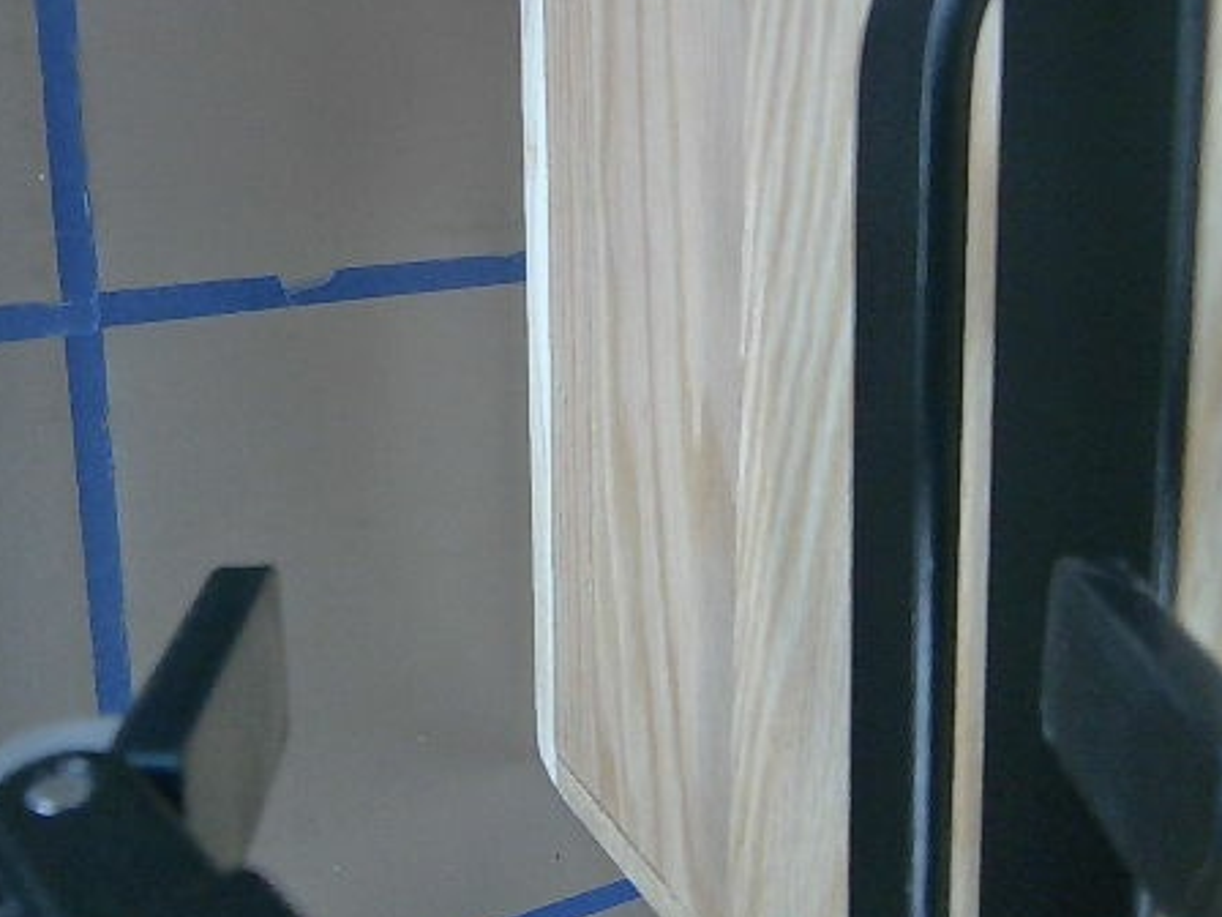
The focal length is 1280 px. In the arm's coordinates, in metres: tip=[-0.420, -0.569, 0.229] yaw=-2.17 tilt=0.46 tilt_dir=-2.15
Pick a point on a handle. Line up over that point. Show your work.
Handle: pixel (1092, 184)
Going straight down, the gripper lands at: (267, 288)
Offset right in the picture ≈ 0.060 m
Offset up in the picture ≈ 0.050 m
Picture right, in the arm's axes = (cos(yaw), sin(yaw)) = (cos(-2.17), sin(-2.17)) = (-0.564, -0.826)
Picture up, in the arm's axes = (-sin(yaw), cos(yaw)) = (0.826, -0.564)
Move = offset right × picture right + offset up × picture up = 0.060 × (-0.564, -0.826) + 0.050 × (0.826, -0.564) = (0.007, -0.078) m
Target = tip + move = (-0.420, -0.569) + (0.007, -0.078) = (-0.413, -0.647) m
Length of the move = √(0.007² + (-0.078)²) = 0.078 m
Lined up before moving (within 0.02 m)? 0.078 ≥ 0.02, so no
